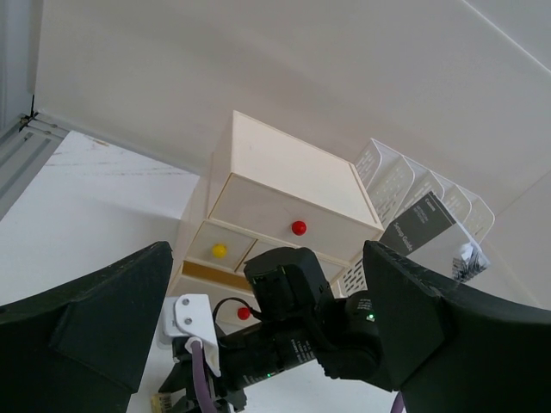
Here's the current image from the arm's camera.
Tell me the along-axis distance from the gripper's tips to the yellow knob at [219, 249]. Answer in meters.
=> Looks like 0.161 m.
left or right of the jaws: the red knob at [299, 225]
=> My answer: right.
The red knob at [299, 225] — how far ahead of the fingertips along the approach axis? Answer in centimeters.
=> The red knob at [299, 225] is 17.7 cm ahead.
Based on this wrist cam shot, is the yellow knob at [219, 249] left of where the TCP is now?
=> yes
